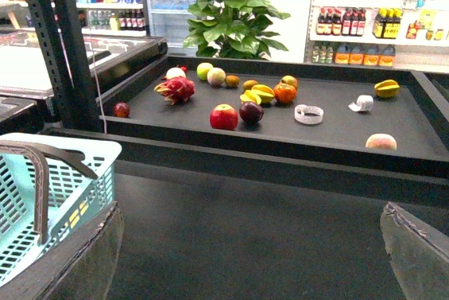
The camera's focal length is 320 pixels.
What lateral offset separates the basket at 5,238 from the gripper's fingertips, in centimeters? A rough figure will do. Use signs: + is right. -5
